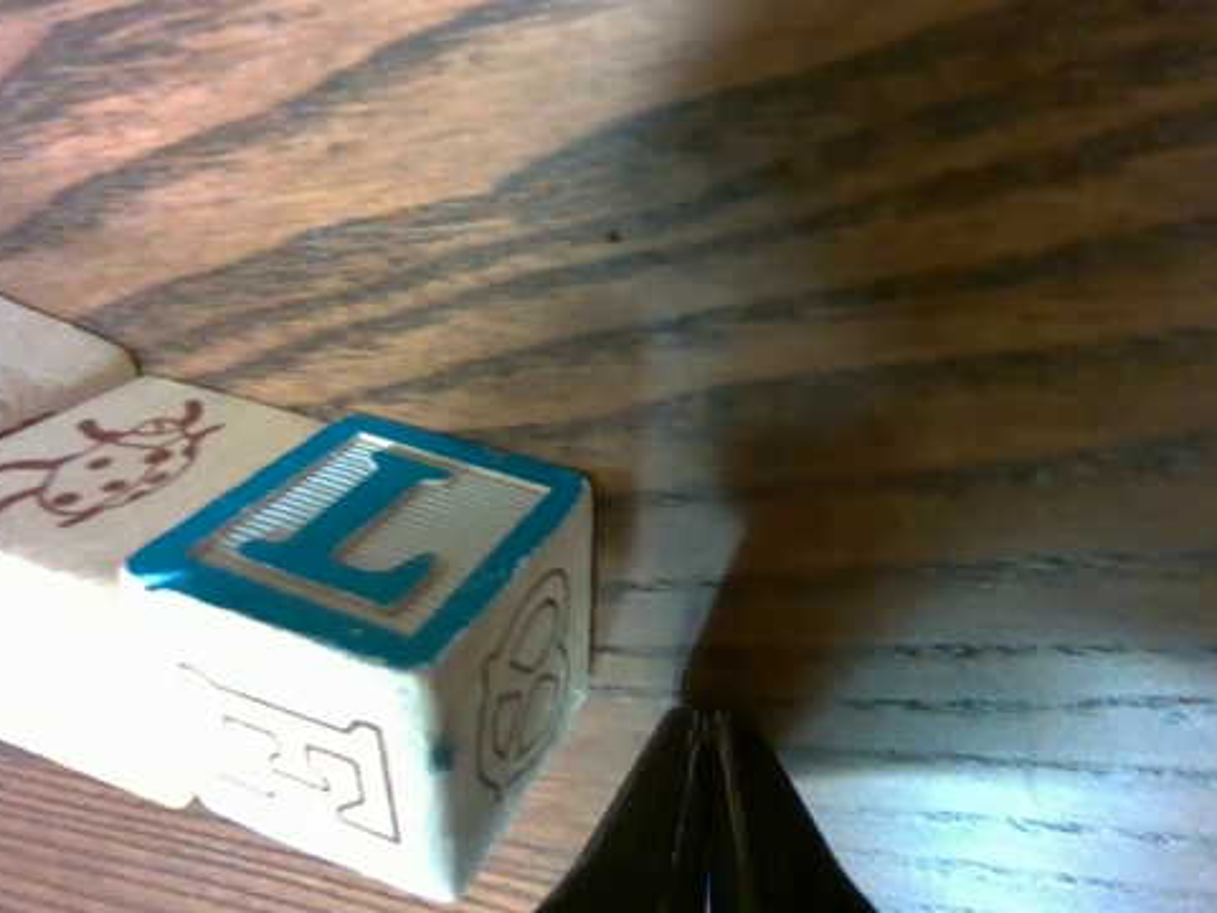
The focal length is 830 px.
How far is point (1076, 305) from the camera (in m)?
0.06
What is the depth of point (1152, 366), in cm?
6.2
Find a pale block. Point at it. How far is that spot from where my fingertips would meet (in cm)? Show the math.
Where the fingertips would meet: pixel (703, 755), depth ≈ 9.5 cm
Pale block: pixel (29, 518), depth ≈ 7.3 cm
Ahead = object depth - fingertip depth = 7.3 - 9.5 = -2.2 cm
Right of the fingertips ≈ -6.1 cm
Down from the fingertips ≈ -2.9 cm
Distance = √(ahead² + right² + down²) = √((-2.2)² + (-6.1)² + (-2.9)²) = 7.1 cm
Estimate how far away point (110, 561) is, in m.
0.07
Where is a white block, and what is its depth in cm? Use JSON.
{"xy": [6, 366], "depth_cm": 8.9}
